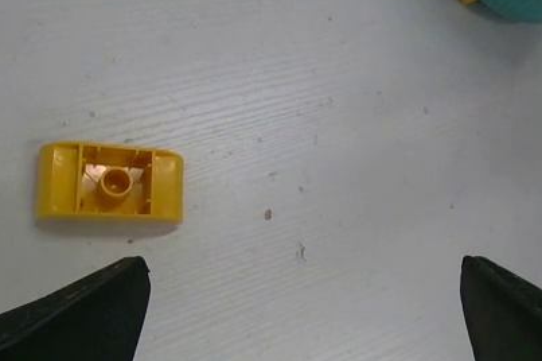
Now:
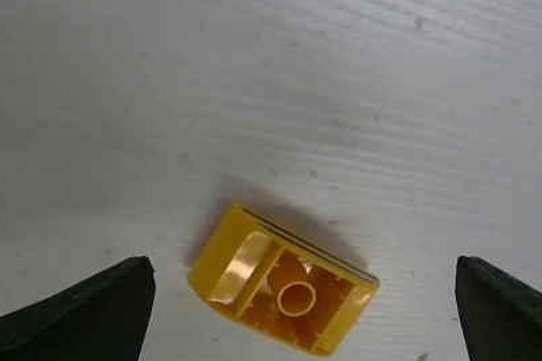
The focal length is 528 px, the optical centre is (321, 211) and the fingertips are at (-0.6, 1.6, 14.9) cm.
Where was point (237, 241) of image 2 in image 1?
[49, 159]
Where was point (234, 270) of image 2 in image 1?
[57, 177]
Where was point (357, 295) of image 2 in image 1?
[163, 164]
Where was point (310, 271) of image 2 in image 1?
[113, 155]
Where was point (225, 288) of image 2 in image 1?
[58, 195]
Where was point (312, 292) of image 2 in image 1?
[126, 172]
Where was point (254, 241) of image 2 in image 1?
[61, 151]
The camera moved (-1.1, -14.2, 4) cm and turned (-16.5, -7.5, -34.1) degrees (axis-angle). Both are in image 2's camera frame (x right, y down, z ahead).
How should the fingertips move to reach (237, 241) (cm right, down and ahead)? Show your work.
Match in image 1: (49, 159)
Lens distortion: small
Without the rotation = (49, 159) rotated by (16.5, 7.5, 34.1) degrees = (227, -125)
Disparity in y = -125 - 241 = -366 px
Pixels from centre = -125 - 211 = -336 px
Depth = (focal length * move down - pixels from centre * move ahead) / disparity = (528 * (-14.2) - (-336) * 4) / (-366) = (-7497.6 - (-1344)) / (-366) = -6153.6 / (-366) = 16.8 cm
Right of the camera = (x - centre x) * depth / focal length = (237 - 321) * 16.8 / 528 = -2.7 cm
Down from the camera = (y - centre y) * depth / focal length = (241 - 211) * 16.8 / 528 = 1.0 cm
From the fingertips = (right, down, depth) - fingertips = (-2.7, 1.0, 16.8) - (-0.6, 1.6, 14.9) = (-2.1, -0.6, 1.9) cm
Between the fingers? no
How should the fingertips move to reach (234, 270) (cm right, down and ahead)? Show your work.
Match in image 1: (57, 177)
Lens distortion: small
Without the rotation = (57, 177) rotated by (16.5, 7.5, 34.1) degrees = (225, -102)
Disparity in y = -102 - 270 = -372 px
Pixels from centre = -102 - 211 = -313 px
Depth = (focal length * move down - pixels from centre * move ahead) / disparity = (528 * (-14.2) - (-313) * 4) / (-372) = (-7497.6 - (-1252)) / (-372) = -6245.6 / (-372) = 16.8 cm
Right of the camera = (x - centre x) * depth / focal length = (234 - 321) * 16.8 / 528 = -2.8 cm
Down from the camera = (y - centre y) * depth / focal length = (270 - 211) * 16.8 / 528 = 1.9 cm
From the fingertips = (right, down, depth) - fingertips = (-2.8, 1.9, 16.8) - (-0.6, 1.6, 14.9) = (-2.2, 0.3, 1.9) cm
Between the fingers? maybe
